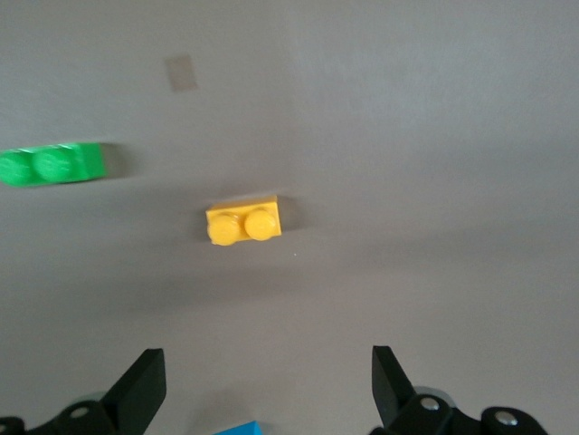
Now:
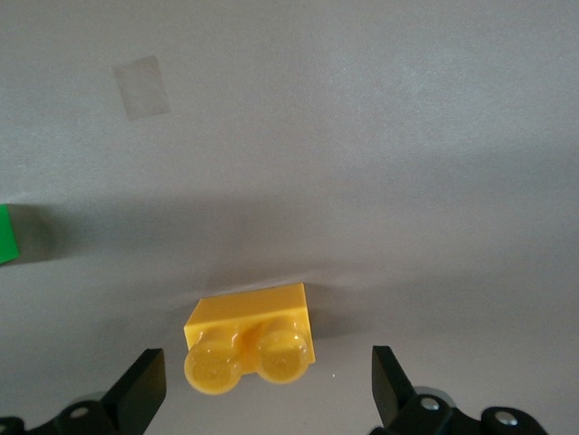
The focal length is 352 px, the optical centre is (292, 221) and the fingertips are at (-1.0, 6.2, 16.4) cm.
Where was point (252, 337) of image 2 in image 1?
[244, 218]
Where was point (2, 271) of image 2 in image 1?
[95, 184]
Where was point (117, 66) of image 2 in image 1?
[165, 59]
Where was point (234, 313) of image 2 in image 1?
[234, 206]
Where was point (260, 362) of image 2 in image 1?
[248, 230]
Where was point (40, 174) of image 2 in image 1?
[118, 124]
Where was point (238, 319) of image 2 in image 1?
[236, 208]
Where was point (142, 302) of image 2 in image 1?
[179, 204]
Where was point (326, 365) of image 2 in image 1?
[290, 247]
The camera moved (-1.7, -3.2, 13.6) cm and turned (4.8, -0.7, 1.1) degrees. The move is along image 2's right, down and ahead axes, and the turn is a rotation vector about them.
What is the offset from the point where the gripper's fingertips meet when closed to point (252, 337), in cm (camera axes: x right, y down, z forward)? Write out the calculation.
Same point in image 1: (244, 218)
Lens distortion: small
Without the rotation = (244, 218) rotated by (-4.8, 0.7, -1.1) degrees = (248, 248)
Parallax in y = 248 - 337 = -89 px
Pixels from centre = 248 - 221 = 27 px
Depth = (focal length * move down - pixels from centre * move ahead) / parallax = (352 * (-3.2) - 27 * 13.6) / (-89) = (-1126.4 - 367.2) / (-89) = -1493.6 / (-89) = 16.8 cm
Right of the camera = (x - centre x) * depth / focal length = (252 - 292) * 16.8 / 352 = -1.9 cm
Down from the camera = (y - centre y) * depth / focal length = (337 - 221) * 16.8 / 352 = 5.5 cm
From the fingertips = (right, down, depth) - fingertips = (-1.9, 5.5, 16.8) - (-1.0, 6.2, 16.4) = (-0.9, -0.7, 0.4) cm
Between the fingers? maybe
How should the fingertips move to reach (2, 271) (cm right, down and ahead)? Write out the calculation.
Same point in image 1: (95, 184)
Lens distortion: small
Without the rotation = (95, 184) rotated by (-4.8, 0.7, -1.1) degrees = (101, 217)
Parallax in x = 101 - 2 = 99 px
Pixels from centre = 101 - 292 = -191 px
Depth = (focal length * move right - pixels from centre * move ahead) / parallax = (352 * (-1.7) - (-191) * 13.6) / 99 = (-598.4 - (-2597.6)) / 99 = 1999.2 / 99 = 20.2 cm
Right of the camera: about -16.9 cm
Down from the camera: about 2.9 cm
From the fingertips = (right, down, depth) - fingertips = (-16.9, 2.9, 20.2) - (-1.0, 6.2, 16.4) = (-15.9, -3.3, 3.8) cm
Between the fingers? no
